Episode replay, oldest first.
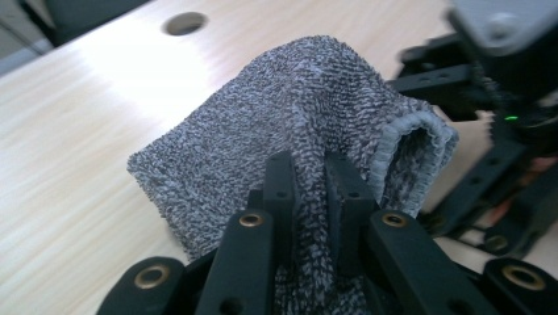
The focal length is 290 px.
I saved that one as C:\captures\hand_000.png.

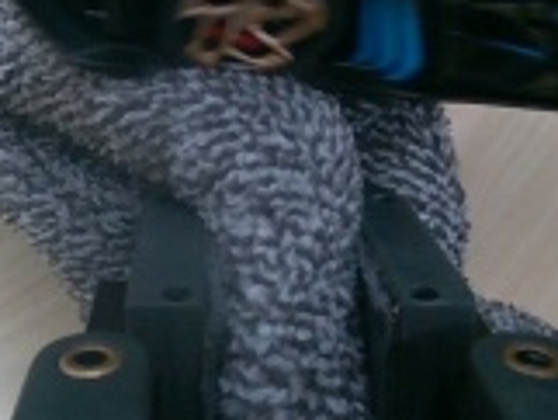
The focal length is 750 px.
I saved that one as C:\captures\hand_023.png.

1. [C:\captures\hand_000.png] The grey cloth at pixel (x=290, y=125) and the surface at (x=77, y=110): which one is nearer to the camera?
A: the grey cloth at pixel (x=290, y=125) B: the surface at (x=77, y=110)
A
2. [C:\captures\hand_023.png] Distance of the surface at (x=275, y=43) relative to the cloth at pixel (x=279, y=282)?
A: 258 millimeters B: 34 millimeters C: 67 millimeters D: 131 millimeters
B
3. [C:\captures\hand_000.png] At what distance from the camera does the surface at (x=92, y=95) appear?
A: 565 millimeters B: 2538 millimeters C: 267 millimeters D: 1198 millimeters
C
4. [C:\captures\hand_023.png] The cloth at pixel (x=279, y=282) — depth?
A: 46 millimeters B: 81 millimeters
B
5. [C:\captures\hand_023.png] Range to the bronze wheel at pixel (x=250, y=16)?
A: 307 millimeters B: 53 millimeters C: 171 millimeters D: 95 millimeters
D
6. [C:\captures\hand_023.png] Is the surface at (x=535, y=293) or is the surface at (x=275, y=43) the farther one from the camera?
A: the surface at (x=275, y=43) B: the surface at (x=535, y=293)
B
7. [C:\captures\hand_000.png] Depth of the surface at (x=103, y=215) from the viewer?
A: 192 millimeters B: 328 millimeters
A
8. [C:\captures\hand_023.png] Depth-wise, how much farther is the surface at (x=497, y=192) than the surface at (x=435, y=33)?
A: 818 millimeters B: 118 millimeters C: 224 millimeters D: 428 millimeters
B
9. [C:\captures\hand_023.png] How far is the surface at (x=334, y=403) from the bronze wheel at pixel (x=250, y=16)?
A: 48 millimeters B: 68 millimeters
A
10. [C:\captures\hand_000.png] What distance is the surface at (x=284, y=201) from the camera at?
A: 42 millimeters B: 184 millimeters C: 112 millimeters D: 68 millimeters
D
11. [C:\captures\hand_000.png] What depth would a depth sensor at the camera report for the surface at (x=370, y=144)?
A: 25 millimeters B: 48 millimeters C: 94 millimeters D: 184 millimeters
C
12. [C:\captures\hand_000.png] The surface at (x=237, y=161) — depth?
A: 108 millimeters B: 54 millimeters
A
